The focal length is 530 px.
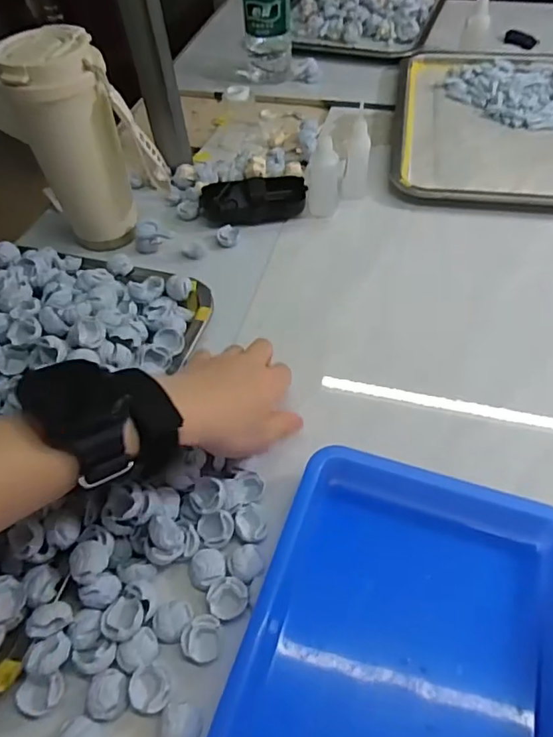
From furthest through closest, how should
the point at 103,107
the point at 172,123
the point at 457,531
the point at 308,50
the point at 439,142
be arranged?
the point at 308,50
the point at 439,142
the point at 172,123
the point at 103,107
the point at 457,531

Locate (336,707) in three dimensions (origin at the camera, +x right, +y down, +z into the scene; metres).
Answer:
(0.033, 0.184, 0.290)

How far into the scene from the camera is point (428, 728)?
286 mm

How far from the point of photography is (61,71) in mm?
412

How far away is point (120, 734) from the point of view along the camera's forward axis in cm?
29.5

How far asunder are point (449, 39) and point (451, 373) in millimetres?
651

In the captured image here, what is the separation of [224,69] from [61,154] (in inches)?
17.63

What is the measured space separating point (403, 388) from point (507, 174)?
0.33 m

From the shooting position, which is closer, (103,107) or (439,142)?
(103,107)

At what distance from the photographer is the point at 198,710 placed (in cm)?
29.1

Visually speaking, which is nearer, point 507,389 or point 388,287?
point 507,389

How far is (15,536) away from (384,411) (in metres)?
0.26

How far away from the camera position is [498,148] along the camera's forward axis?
2.033 feet

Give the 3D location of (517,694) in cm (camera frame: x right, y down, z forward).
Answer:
(13.2, 17.8, 29.1)

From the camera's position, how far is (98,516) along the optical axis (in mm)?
337

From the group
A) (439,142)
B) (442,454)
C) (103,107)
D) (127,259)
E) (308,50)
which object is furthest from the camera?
(308,50)

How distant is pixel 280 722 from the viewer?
28.0 cm

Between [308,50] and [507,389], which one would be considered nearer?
[507,389]

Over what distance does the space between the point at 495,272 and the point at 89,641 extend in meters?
0.44

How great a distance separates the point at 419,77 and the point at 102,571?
0.74 m

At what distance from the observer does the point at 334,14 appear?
2.678ft

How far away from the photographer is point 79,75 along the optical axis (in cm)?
42.0

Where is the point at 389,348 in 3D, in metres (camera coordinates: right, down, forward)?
(0.097, -0.017, 0.447)
